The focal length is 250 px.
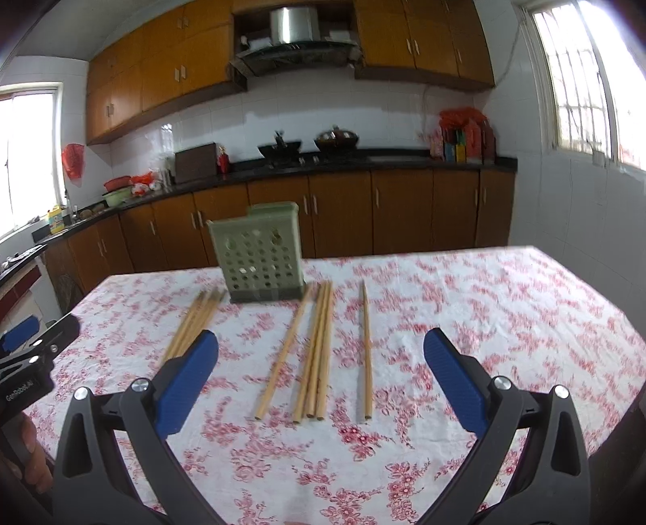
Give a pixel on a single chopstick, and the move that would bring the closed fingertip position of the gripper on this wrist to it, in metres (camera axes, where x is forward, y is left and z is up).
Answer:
(367,347), offset (0.150, -0.053, -0.063)

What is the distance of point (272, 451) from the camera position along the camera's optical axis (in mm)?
167

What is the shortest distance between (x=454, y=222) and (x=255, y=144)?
1610 millimetres

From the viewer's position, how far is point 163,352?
28.0 centimetres

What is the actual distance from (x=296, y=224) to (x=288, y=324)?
13.9 cm

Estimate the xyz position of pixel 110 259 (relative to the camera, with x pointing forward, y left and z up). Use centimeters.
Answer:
(131.6, 154.5, 3.0)

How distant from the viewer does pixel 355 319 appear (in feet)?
1.10

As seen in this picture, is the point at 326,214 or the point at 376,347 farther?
the point at 326,214

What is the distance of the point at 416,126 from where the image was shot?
172.5 cm

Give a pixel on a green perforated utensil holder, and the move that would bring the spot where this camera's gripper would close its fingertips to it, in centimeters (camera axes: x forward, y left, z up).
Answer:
(261, 259), offset (23.2, 9.2, 4.3)

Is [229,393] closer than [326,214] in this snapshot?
Yes

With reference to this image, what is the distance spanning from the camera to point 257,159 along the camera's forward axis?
1.83 m

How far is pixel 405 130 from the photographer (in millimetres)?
1744

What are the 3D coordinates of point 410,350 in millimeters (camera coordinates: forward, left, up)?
(268, -105, -103)

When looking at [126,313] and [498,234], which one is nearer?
[126,313]

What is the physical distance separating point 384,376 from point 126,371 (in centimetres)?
33.8

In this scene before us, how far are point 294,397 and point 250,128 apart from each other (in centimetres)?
201.3

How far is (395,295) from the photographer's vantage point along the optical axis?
38.1 centimetres

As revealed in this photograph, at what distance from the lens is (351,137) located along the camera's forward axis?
1.48 m
